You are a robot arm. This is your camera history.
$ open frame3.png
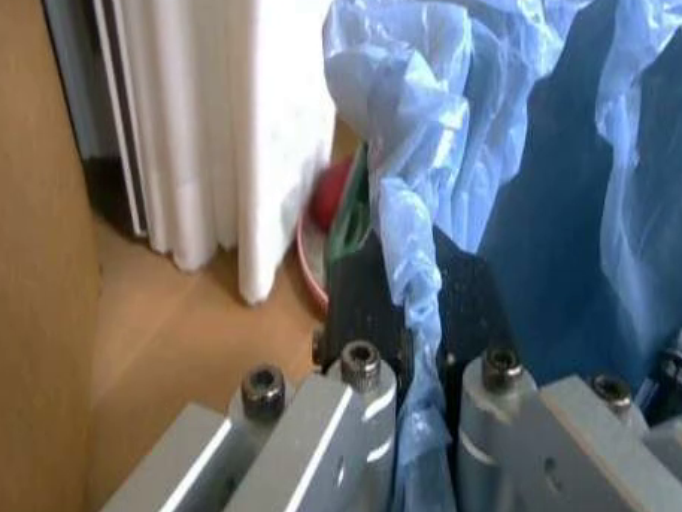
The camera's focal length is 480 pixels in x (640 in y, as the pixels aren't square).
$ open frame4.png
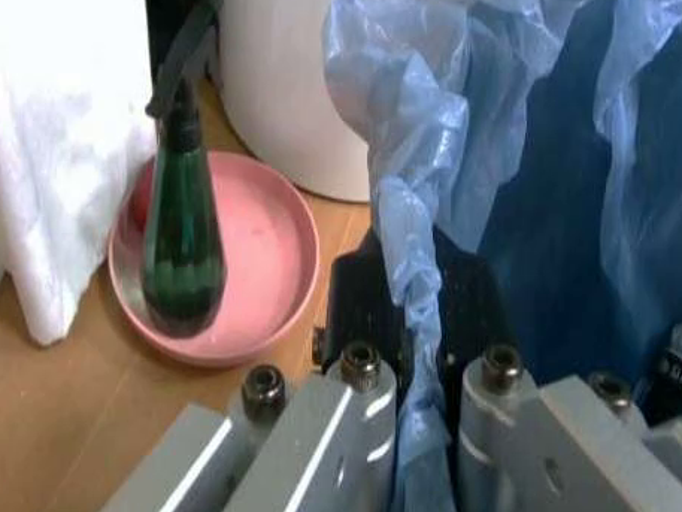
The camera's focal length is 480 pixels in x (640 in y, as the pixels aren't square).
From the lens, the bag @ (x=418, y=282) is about 4.0 inches away.
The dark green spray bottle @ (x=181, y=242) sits 16.2 inches from the camera.
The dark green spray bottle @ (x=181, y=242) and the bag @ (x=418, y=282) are 13.5 inches apart.
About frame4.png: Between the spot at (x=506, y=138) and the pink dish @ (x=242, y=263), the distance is 16.5 inches.
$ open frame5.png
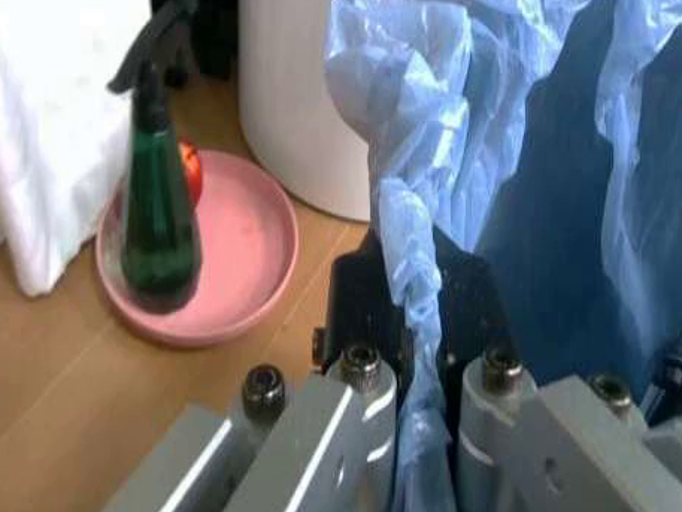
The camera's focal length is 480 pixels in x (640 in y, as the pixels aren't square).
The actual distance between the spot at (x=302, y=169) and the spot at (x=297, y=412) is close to 20.9 inches.
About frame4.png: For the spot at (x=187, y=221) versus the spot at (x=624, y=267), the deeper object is the spot at (x=187, y=221).
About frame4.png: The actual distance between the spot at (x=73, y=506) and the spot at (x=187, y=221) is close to 7.3 inches.
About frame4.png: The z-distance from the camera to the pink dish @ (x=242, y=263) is 20.5 inches.
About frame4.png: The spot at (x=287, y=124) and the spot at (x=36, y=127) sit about 10.5 inches from each other.
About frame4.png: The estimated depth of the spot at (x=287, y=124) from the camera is 22.2 inches.
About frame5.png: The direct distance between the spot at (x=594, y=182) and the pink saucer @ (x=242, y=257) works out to 16.5 inches.
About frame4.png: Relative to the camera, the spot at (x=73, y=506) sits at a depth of 15.2 inches.
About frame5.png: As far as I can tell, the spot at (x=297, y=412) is 3.2 inches from the camera.
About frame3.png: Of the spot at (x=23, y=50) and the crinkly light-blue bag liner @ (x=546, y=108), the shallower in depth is the crinkly light-blue bag liner @ (x=546, y=108).
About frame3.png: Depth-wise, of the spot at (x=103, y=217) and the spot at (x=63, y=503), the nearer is the spot at (x=63, y=503).
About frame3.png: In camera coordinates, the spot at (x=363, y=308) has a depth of 4.2 inches.
